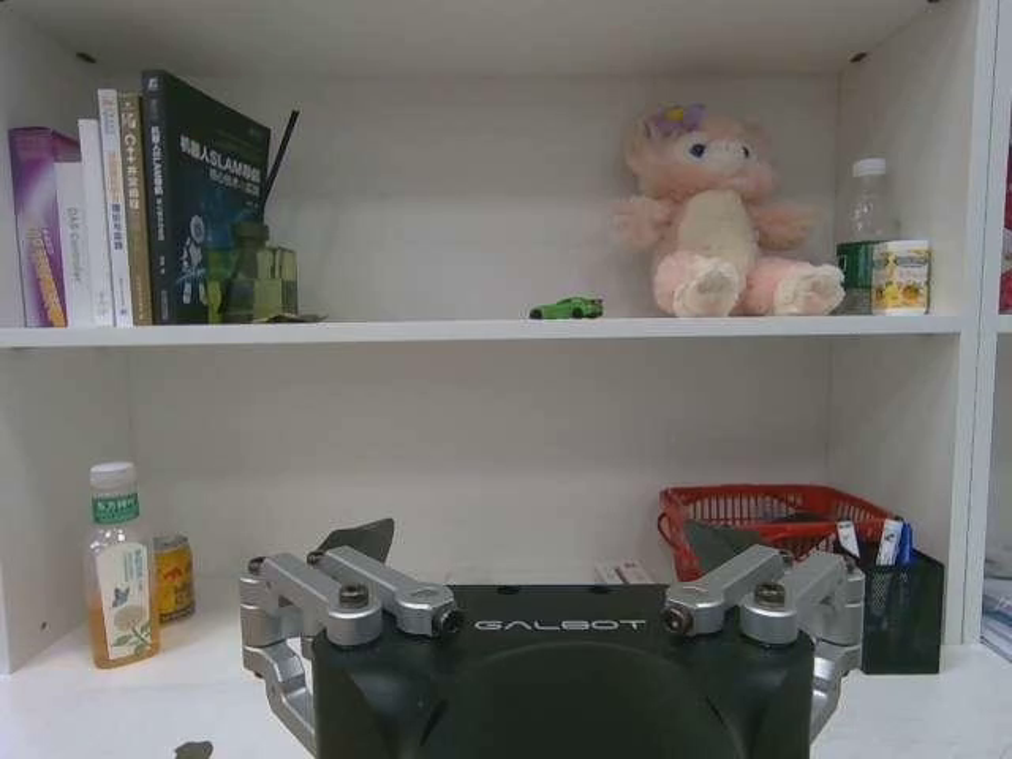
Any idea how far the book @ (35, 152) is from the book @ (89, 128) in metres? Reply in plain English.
Somewhere around 0.063 m.
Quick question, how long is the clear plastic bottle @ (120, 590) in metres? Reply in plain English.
I'd guess 0.203 m.
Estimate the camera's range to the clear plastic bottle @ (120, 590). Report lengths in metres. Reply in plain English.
Approximately 0.619 m.
